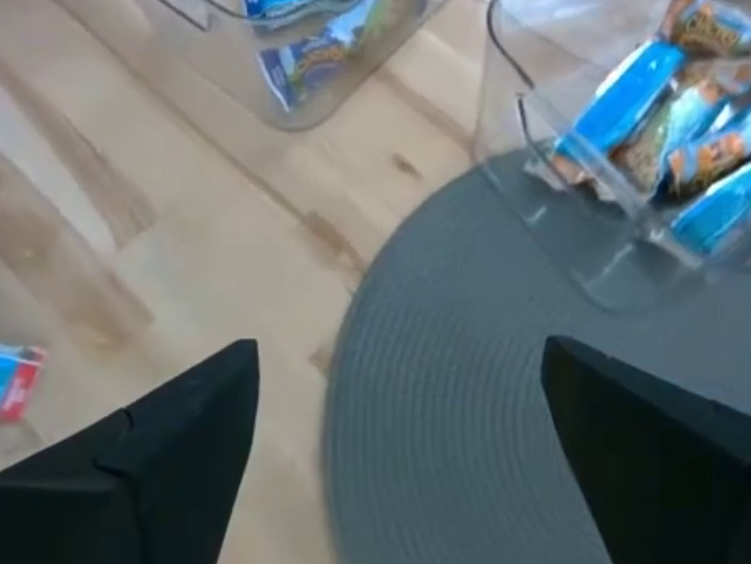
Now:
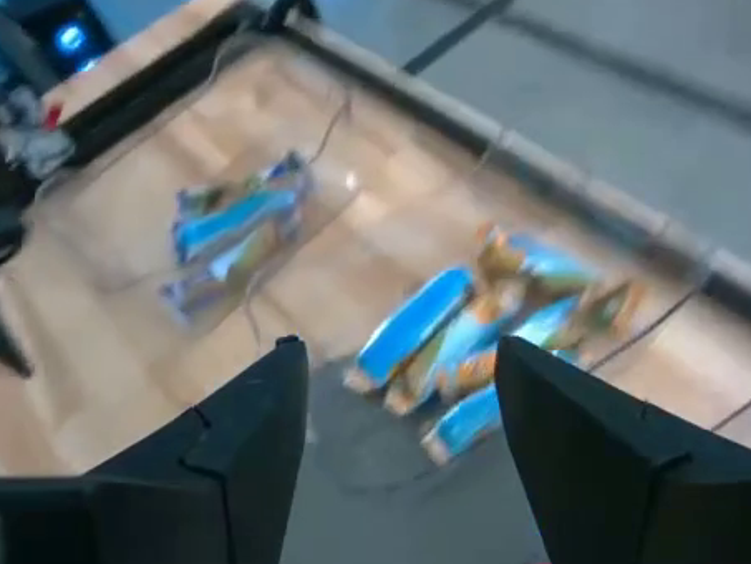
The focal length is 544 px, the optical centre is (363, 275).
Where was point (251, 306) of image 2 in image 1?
[370, 88]
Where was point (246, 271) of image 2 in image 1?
[375, 36]
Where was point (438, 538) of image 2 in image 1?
[678, 348]
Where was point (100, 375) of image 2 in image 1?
[167, 178]
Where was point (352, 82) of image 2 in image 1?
out of view
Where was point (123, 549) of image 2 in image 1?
on the gripper
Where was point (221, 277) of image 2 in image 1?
[346, 42]
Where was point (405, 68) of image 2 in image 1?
out of view
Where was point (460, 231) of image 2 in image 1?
[628, 6]
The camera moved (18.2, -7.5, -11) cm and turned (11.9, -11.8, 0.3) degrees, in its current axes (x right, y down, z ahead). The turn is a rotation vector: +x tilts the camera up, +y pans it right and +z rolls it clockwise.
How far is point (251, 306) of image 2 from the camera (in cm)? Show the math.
Same point in image 1: (370, 88)
Lens distortion: small
Without the rotation = (370, 88) rotated by (-11.9, 11.8, -0.3) degrees = (481, 205)
Parallax in x = 481 − 251 = 230 px
Pixels from centre = 481 − 363 = 118 px
Depth = (focal length × move right − pixels from centre × move ahead) ÷ parallax = (544 × 18.2 − 118 × (-11)) ÷ 230 = (9900.8 − (-1298)) ÷ 230 = 11198.8 ÷ 230 = 48.7 cm
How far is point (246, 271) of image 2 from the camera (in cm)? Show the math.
Same point in image 1: (375, 36)
Lens distortion: small
Without the rotation = (375, 36) rotated by (-11.9, 11.8, -0.3) degrees = (484, 157)
Parallax in x = 484 − 246 = 238 px
Pixels from centre = 484 − 363 = 121 px
Depth = (focal length × move right − pixels from centre × move ahead) ÷ parallax = (544 × 18.2 − 121 × (-11)) ÷ 238 = (9900.8 − (-1331)) ÷ 238 = 11231.8 ÷ 238 = 47.2 cm
